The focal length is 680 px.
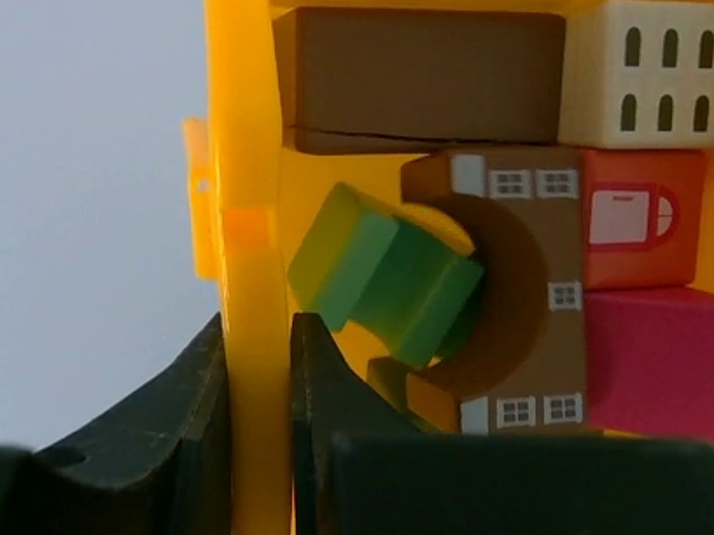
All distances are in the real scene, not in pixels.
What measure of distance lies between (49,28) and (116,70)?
55 millimetres

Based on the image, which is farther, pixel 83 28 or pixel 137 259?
pixel 137 259

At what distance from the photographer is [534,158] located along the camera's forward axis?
0.158 metres

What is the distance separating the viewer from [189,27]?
18.70 inches

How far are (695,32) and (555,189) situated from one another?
49 mm

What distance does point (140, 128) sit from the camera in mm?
509

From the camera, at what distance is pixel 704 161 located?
17.5 centimetres

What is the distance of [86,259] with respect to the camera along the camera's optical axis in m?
0.554

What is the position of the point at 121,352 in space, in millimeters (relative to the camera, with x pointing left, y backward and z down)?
(209, -593, 75)

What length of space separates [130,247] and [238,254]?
48.7cm

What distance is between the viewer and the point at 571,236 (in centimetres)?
16.2

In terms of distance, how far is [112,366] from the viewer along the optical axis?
0.596 m

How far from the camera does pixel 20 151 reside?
0.467m

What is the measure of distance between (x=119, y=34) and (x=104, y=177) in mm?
118

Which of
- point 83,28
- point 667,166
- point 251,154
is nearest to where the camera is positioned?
point 251,154

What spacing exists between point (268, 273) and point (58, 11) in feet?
1.282

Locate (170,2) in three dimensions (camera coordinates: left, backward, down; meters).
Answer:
(0.129, -0.456, -0.184)

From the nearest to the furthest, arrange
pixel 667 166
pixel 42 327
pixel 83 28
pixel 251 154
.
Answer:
pixel 251 154 → pixel 667 166 → pixel 83 28 → pixel 42 327

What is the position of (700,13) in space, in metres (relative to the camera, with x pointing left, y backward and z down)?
(-0.079, -0.160, -0.059)

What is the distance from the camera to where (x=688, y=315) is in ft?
0.539

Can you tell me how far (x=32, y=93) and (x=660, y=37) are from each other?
0.413 metres

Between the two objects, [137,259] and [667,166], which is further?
[137,259]
